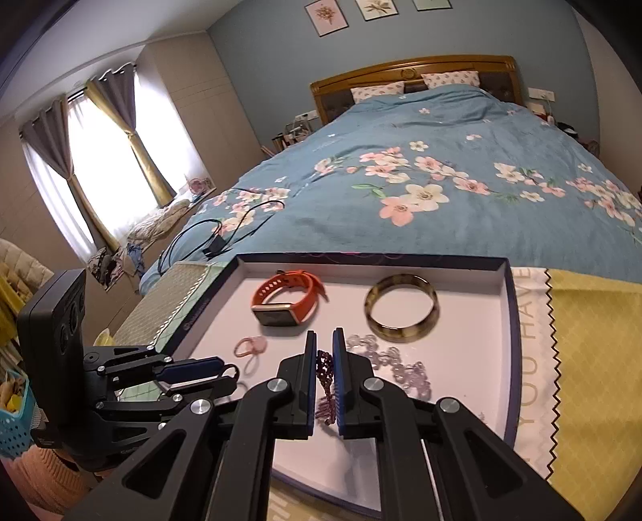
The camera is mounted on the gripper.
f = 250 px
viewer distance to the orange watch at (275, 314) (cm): 21.6
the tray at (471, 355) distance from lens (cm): 14.6
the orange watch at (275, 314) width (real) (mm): 69
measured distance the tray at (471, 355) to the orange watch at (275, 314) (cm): 16.5
